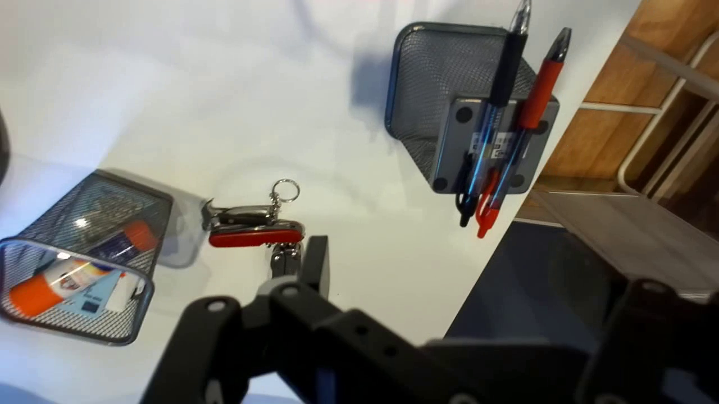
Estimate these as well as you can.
**Question:** Which is further into the scene, the spot at (441, 245) or the red pen at (542, 92)?
**Answer:** spot at (441, 245)

**Question:** What's the depth to the black pen at (509, 67), in cm? Leave out the unit.
**Answer:** 22.4

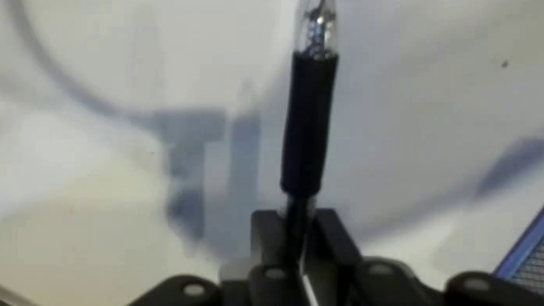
**Question:** Which is further into the scene, the black pen at (308, 124) or the spot at (254, 207)?
**Answer:** spot at (254, 207)

**Question:** What's the depth to the spot at (243, 103), in cm? Leave out the unit.
**Answer:** 21.8

